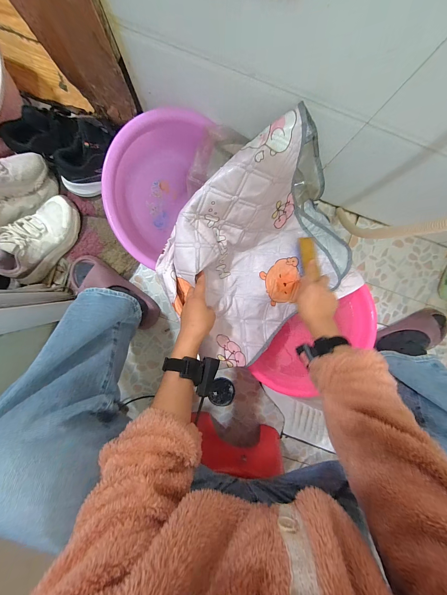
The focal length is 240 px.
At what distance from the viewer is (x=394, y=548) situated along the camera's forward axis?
0.735 feet

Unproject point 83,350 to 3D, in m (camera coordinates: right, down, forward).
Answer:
(-0.249, 0.093, 0.420)

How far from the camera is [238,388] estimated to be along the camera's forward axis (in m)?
0.723

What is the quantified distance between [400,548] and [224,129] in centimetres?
68.1

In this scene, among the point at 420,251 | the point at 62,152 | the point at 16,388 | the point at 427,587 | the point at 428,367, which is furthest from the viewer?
the point at 420,251

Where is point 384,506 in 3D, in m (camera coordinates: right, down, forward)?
(0.169, 0.219, 0.248)

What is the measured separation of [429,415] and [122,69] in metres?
0.895

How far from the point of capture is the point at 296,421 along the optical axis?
2.448 ft

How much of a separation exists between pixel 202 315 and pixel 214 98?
438mm

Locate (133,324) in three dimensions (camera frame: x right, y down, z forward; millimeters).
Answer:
(-219, 65, 577)

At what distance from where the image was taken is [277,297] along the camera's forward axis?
58.7cm

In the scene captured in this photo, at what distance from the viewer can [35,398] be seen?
30.7 centimetres

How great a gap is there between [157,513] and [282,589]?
0.461ft

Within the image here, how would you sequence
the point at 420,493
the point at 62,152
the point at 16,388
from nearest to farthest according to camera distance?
1. the point at 420,493
2. the point at 16,388
3. the point at 62,152

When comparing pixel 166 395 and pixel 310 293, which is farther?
pixel 310 293

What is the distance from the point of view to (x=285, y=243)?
593 mm

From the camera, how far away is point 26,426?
0.900 ft

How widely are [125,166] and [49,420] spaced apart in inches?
20.12

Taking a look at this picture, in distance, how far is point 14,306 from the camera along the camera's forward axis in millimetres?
459

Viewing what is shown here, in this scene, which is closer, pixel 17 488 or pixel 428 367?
pixel 17 488

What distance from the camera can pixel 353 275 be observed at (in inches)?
23.08

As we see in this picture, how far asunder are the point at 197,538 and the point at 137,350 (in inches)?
21.34

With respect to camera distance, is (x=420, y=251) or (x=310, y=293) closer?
(x=310, y=293)
